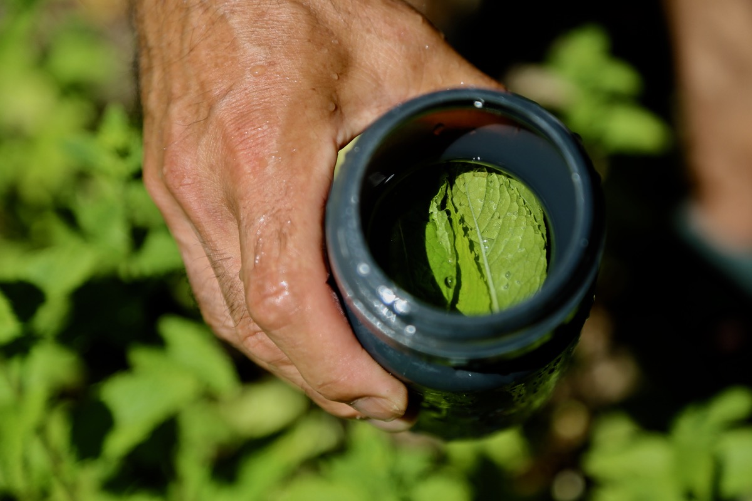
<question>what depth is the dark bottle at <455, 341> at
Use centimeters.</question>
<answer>It's roughly 25.7 centimeters from the lens.</answer>
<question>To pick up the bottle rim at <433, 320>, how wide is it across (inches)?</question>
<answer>I'd estimate 2.7 inches.</answer>
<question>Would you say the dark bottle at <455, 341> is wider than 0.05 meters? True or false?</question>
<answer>True</answer>
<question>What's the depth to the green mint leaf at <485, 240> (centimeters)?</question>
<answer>Roughly 28.6 centimeters from the viewpoint.</answer>
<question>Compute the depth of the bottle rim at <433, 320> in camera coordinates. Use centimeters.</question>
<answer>Roughly 25.6 centimeters from the viewpoint.</answer>
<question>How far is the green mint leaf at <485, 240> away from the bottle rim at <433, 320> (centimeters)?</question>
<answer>4.0 centimeters or so.</answer>
